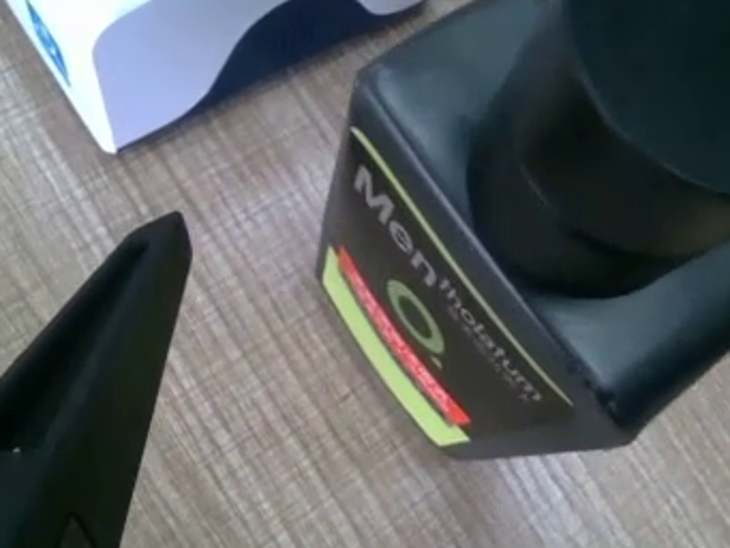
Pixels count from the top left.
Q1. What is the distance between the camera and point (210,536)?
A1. 17cm

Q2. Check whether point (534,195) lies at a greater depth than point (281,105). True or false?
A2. false

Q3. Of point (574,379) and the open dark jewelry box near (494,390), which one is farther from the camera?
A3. no open dark jewelry box in view

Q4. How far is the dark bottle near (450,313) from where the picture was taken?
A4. 11cm

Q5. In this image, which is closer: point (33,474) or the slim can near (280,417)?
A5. no slim can in this image

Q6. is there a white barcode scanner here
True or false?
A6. false

